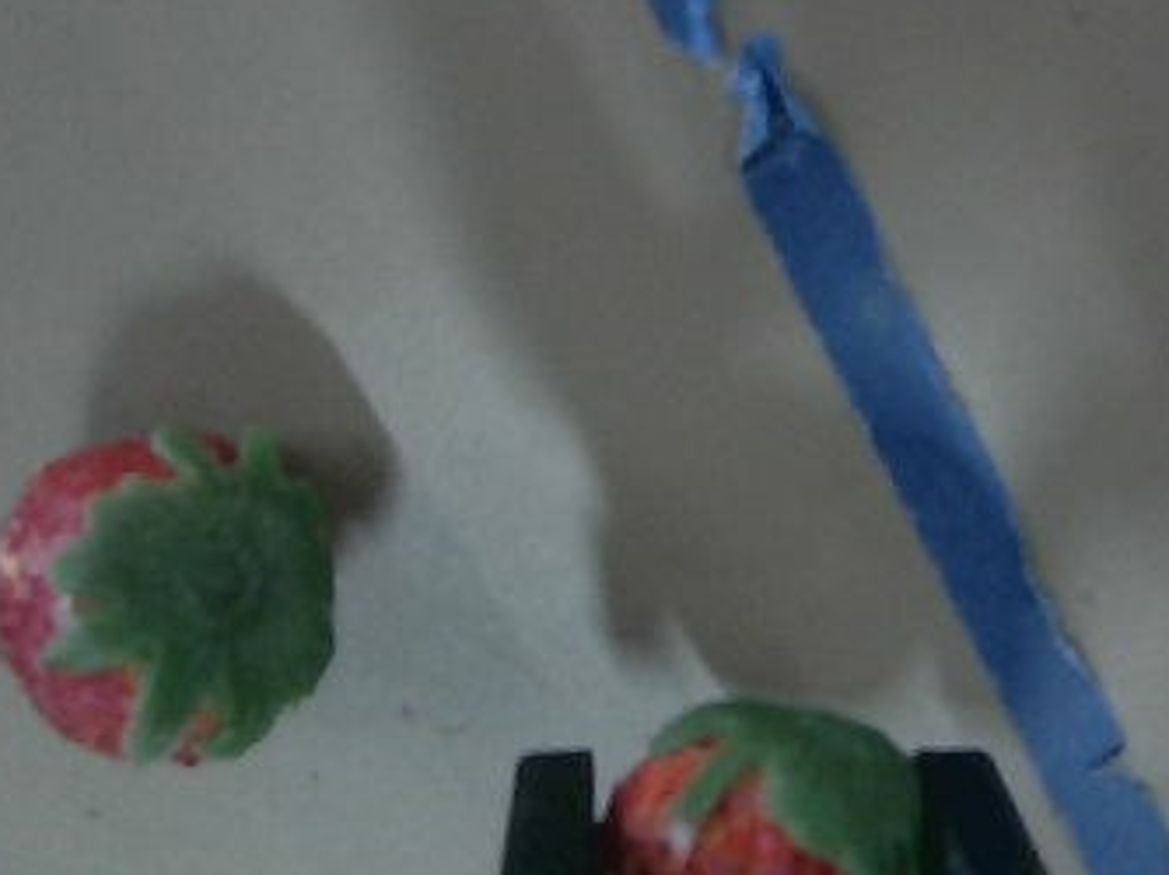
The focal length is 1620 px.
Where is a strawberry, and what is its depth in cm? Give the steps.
Pixel: (155, 561)
Edge pixels: (161, 432), (161, 754)
Size in pixels = 754 - 432 = 322 px
Real size ≈ 3.0 cm
Distance from the camera = focal length · real size / size in pixels = 1620 · 3.0 / 322 = 15.1 cm
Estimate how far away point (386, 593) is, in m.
0.170
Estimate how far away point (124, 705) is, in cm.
14.8
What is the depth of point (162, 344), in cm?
16.4
